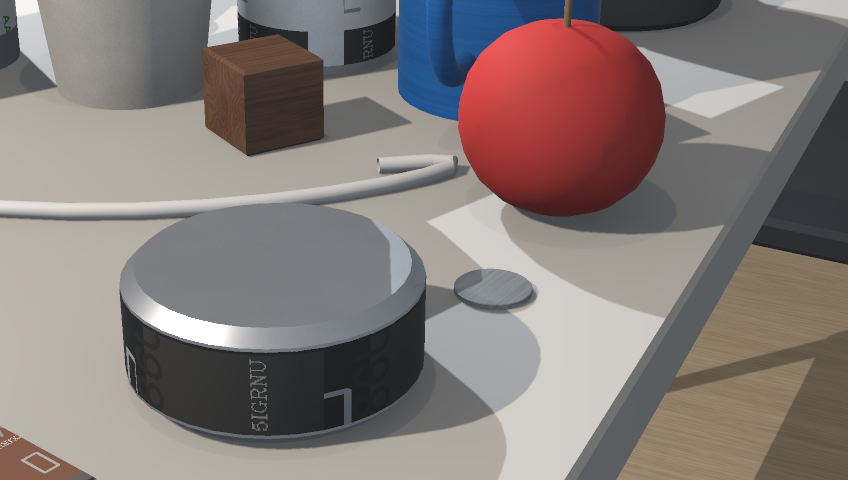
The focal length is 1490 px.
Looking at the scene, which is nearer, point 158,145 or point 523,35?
point 523,35

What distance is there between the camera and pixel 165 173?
554 millimetres

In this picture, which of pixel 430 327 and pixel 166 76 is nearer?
pixel 430 327

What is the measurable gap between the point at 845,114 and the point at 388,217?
116.4cm

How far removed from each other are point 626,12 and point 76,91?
0.26 metres

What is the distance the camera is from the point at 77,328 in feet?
1.47

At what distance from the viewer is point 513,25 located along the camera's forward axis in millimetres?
587

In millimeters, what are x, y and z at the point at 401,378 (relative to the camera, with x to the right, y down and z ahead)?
(-6, 38, 404)

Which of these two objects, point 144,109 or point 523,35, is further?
point 144,109

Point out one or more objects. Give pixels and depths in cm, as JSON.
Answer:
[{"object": "cube", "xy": [263, 94], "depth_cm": 56.3}]

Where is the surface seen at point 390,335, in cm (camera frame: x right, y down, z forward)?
(-0.9, 2.5, 39.3)

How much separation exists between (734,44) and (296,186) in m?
0.26

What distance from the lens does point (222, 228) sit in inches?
16.98

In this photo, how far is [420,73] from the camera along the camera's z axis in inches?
24.09

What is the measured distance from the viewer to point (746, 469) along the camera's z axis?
179.0 cm

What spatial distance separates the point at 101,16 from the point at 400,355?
0.25 m

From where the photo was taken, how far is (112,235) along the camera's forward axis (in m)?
0.51

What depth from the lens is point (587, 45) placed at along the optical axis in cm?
49.6
